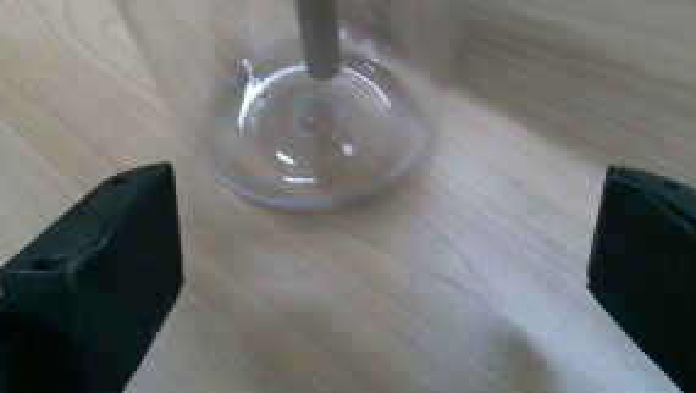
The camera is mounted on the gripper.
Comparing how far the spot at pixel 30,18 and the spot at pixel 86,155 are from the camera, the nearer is the spot at pixel 86,155.
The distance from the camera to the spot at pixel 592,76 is 160 mm.
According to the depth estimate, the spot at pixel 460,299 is 125 mm from the camera.
